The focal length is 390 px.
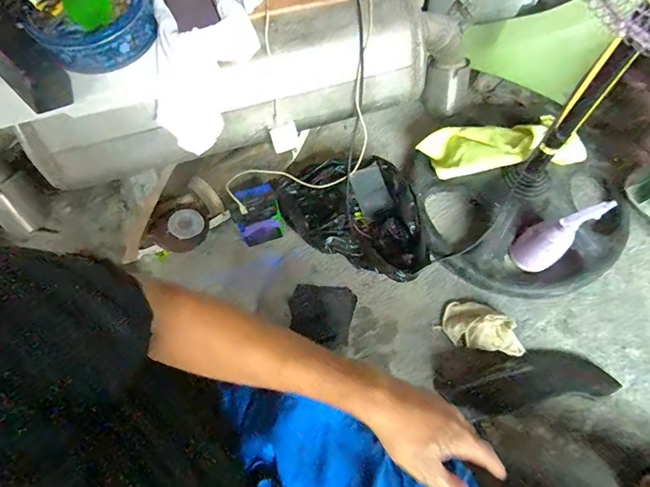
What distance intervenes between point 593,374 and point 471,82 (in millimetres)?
728

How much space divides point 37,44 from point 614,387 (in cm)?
112.4

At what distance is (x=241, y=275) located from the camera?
85.2 cm

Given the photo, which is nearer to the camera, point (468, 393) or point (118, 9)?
point (118, 9)

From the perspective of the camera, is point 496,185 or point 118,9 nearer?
point 118,9

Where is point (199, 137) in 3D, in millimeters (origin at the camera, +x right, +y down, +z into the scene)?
(-230, -194, 709)

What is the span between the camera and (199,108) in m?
0.68

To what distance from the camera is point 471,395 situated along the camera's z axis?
73.0 cm

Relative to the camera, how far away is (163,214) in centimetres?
83.2

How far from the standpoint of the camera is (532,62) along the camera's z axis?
914 millimetres

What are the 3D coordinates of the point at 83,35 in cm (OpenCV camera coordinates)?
(-35.8, -30.7, 57.5)

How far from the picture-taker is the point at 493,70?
0.94 meters

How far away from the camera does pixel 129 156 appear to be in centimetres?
70.7

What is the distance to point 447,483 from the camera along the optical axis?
13.71 inches

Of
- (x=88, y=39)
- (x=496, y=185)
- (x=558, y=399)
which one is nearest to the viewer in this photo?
(x=88, y=39)

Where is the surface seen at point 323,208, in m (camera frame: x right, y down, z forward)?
(-0.004, -0.079, 0.870)

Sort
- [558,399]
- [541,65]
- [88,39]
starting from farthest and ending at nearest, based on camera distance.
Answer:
[541,65]
[558,399]
[88,39]

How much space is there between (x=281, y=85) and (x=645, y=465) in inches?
36.73

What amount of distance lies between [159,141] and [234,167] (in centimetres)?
15.9

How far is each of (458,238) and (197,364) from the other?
0.65 m

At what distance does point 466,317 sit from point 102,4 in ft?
2.67

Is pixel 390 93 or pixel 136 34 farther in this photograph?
pixel 390 93

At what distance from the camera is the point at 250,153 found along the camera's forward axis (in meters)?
0.82
